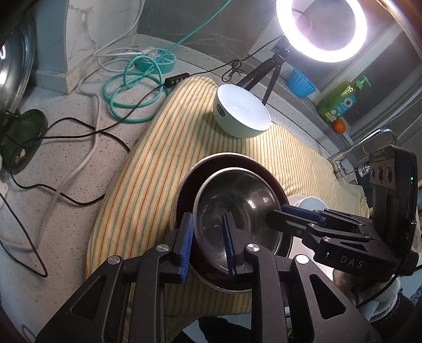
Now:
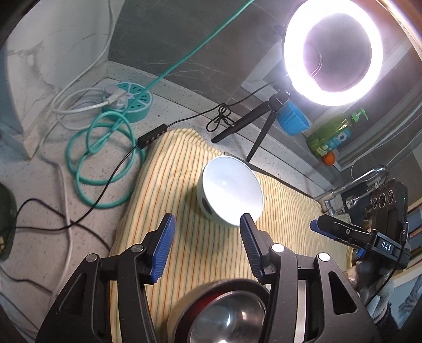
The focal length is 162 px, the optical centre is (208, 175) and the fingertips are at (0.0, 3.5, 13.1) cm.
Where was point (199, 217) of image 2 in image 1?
[214, 131]
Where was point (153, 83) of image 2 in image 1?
[176, 47]
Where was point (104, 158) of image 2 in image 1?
[135, 93]
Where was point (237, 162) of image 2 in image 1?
[246, 93]
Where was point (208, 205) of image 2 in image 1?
[222, 108]
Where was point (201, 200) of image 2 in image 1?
[216, 108]
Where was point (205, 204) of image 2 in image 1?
[219, 108]
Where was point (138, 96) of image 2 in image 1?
[165, 56]
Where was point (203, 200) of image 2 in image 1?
[218, 105]
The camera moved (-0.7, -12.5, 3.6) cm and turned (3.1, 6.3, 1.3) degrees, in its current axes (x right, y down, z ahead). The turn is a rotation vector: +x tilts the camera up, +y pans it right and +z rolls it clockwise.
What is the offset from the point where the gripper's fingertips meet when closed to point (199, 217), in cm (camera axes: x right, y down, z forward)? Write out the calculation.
In image 1: (214, 131)
Lens distortion: small
Without the rotation = (214, 131) rotated by (-3.1, -6.3, -1.3) degrees = (195, 140)
Shift in y = 140 - 217 = -77 px
Pixels from centre = 140 - 175 = -35 px
Depth = (focal length × move down - pixels from centre × move ahead) / shift = (162 × (-12.5) - (-35) × 3.6) / (-77) = (-2025 - (-126)) / (-77) = -1899 / (-77) = 24.7 cm
Right of the camera ≈ -1.4 cm
Down from the camera ≈ 6.6 cm
From the fingertips = (right, down, depth) - fingertips = (-1.4, 6.6, 24.7) - (0.0, 3.5, 13.1) = (-1.4, 3.1, 11.6) cm
Between the fingers? no
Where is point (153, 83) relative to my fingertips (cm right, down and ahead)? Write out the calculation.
In image 1: (176, 47)
Lens distortion: too large to triangulate
Depth ≈ 25.8 cm
Right of the camera ≈ -10.2 cm
Down from the camera ≈ -17.2 cm
From the fingertips = (right, down, depth) - fingertips = (-10.2, -17.2, 25.8) - (0.0, 3.5, 13.1) = (-10.2, -20.7, 12.7) cm
Between the fingers? no
